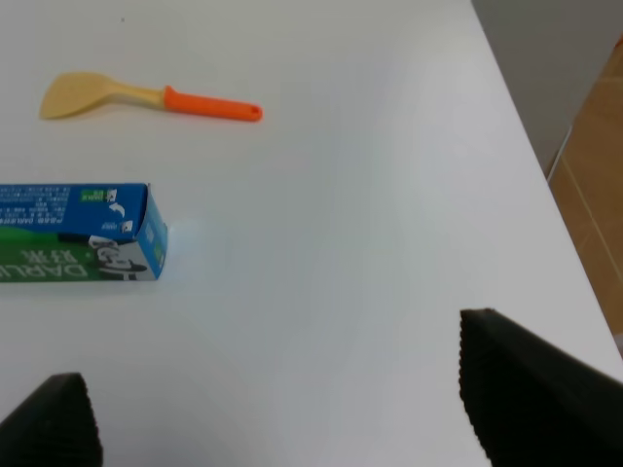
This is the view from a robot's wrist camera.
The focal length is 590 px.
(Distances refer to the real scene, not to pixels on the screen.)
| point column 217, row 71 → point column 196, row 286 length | 21.6 cm |
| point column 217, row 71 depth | 52.4 cm |
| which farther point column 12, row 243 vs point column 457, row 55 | Point column 457, row 55 |
